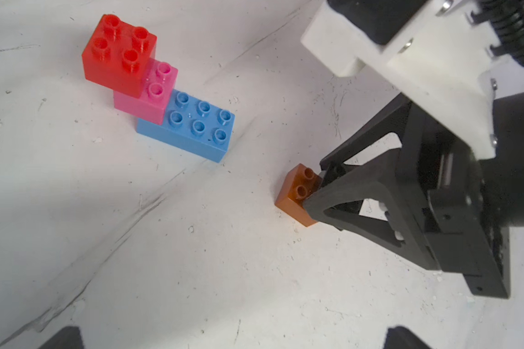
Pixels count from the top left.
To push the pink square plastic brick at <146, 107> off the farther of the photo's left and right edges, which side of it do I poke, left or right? left
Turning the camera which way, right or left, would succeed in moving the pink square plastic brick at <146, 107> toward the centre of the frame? left
